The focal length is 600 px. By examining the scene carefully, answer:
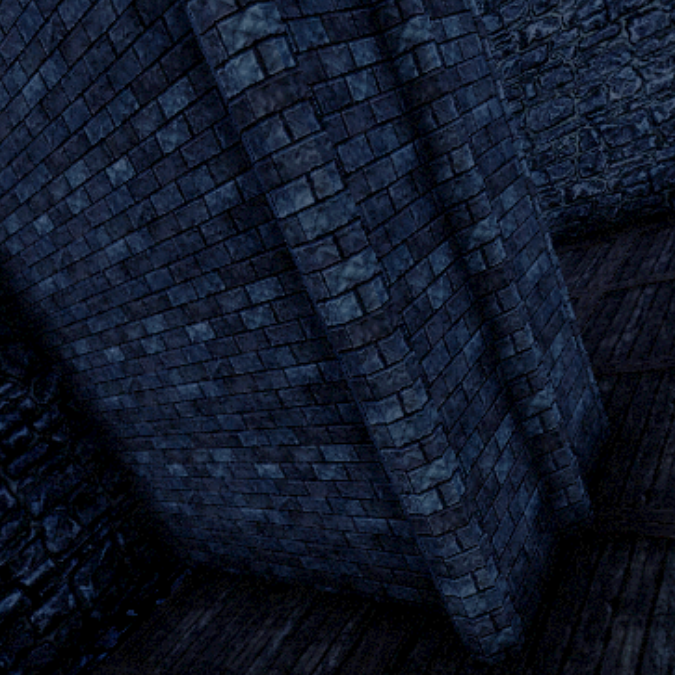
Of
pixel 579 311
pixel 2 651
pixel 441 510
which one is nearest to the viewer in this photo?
pixel 441 510

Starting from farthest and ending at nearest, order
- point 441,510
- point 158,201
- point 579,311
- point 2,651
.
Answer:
point 579,311, point 2,651, point 158,201, point 441,510

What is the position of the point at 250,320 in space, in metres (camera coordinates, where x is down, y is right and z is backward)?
(-0.13, -0.74, -4.82)

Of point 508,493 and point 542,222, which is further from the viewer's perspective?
point 542,222

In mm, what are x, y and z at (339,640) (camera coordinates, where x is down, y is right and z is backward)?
(2767, -6, -5310)

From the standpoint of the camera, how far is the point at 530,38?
13.4 metres

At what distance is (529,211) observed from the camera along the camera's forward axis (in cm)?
604

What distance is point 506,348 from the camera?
507 cm

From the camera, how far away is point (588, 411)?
650cm

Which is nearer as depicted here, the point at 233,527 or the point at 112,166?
the point at 112,166

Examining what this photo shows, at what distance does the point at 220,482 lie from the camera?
20.2 ft

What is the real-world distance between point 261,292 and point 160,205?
3.67ft

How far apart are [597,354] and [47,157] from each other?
7.33 meters

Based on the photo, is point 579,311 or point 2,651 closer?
point 2,651

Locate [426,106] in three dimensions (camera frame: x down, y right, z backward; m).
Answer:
(-1.64, 0.60, -4.56)

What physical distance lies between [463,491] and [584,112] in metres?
11.6

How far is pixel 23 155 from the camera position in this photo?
17.7 ft

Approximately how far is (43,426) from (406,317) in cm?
485

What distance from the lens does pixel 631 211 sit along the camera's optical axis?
13.9 m

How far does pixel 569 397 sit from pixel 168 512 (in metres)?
4.70

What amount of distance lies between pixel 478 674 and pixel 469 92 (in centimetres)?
467

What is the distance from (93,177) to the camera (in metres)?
5.02

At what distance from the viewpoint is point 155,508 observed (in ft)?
23.7
